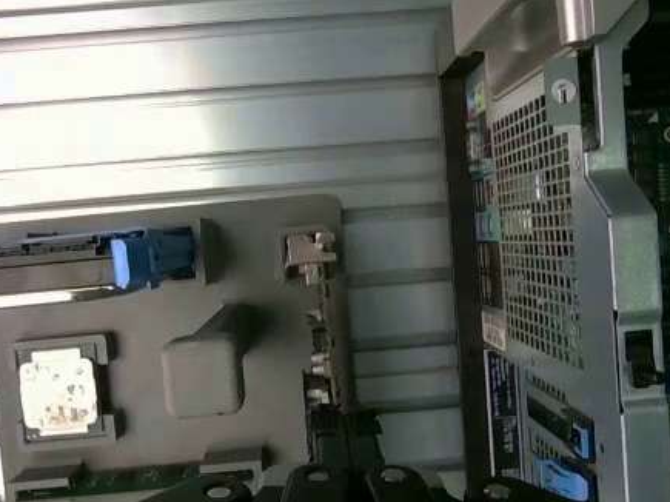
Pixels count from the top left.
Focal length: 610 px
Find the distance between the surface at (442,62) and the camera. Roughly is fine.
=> Around 0.35 metres.
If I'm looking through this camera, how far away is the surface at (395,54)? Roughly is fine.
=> Around 0.37 metres.
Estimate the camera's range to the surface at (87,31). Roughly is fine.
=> Around 0.36 metres.
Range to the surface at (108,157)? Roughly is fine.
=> Around 0.36 metres.
